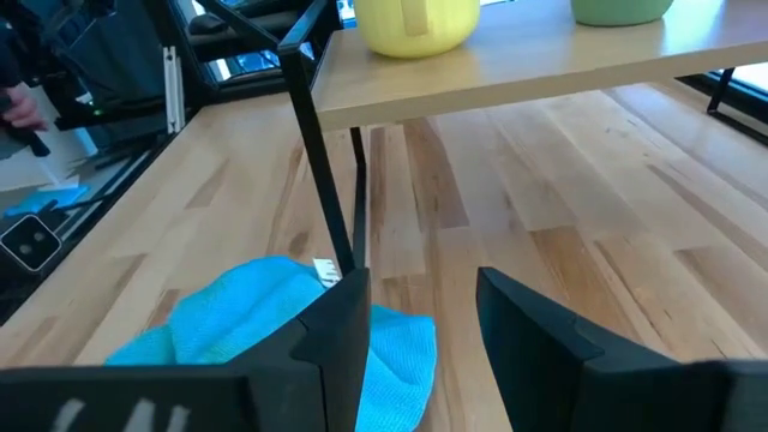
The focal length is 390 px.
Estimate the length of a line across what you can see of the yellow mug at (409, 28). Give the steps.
Real size ≈ 7.4 cm
Endpoints: (359, 28), (473, 28)
Apparent size = 473 - 359 = 114 px
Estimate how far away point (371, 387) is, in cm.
20.2
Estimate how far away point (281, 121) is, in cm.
59.9
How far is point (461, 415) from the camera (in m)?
0.21
